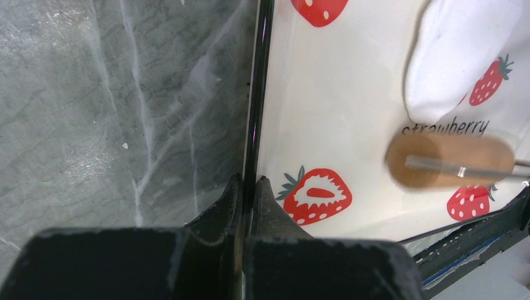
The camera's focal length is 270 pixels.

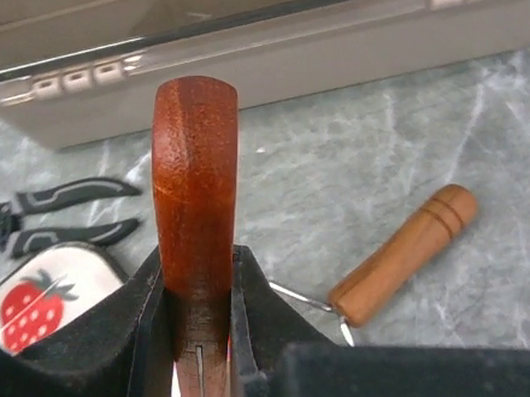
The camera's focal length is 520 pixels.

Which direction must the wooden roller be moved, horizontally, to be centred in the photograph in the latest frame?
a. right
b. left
b.
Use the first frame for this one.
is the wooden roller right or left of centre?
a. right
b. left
a.
